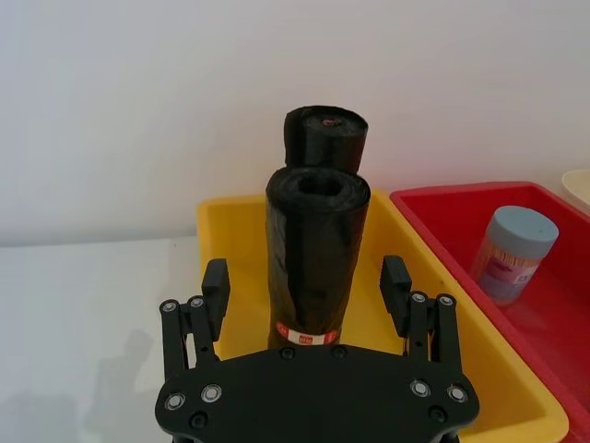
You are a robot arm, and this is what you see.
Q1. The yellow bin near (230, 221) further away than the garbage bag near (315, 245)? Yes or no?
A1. Yes

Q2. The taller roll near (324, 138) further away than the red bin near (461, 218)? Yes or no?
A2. No

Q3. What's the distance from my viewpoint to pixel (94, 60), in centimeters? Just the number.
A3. 32.0

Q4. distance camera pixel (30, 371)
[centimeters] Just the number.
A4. 27.7

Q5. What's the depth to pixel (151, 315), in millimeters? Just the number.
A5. 335

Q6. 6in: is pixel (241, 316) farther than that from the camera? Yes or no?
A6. Yes

